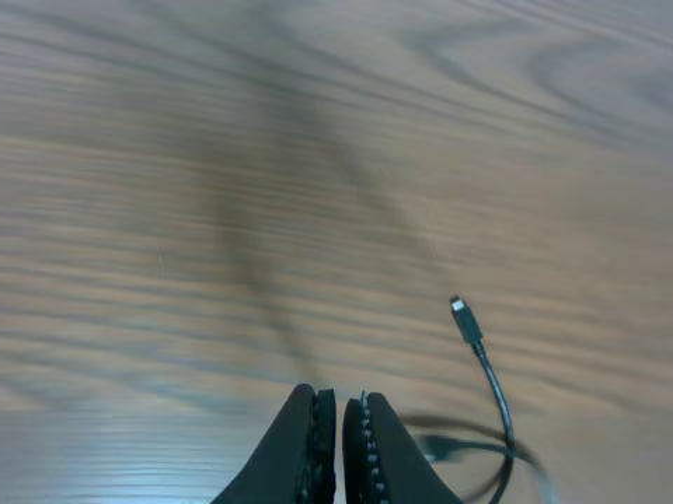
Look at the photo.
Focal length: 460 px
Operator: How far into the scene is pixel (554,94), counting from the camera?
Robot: I'd estimate 13.4 inches.
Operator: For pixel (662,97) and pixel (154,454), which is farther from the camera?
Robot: Pixel (662,97) is the more distant one.
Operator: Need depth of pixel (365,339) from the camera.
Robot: Its depth is about 10.6 inches.
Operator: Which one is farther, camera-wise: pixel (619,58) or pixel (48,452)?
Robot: Pixel (619,58), I'd say.
